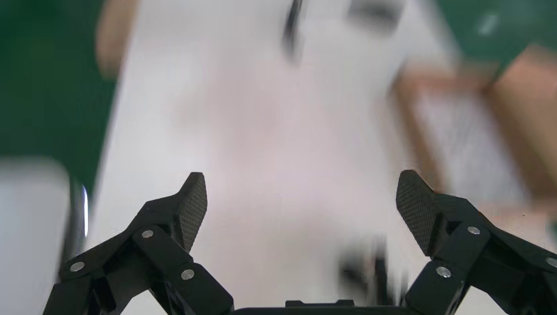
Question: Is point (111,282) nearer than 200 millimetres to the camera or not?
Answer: yes

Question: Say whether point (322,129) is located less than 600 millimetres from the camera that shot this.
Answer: yes

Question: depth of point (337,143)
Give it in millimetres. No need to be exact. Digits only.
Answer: 406

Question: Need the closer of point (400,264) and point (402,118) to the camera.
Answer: point (400,264)

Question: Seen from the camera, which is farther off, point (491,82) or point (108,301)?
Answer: point (491,82)

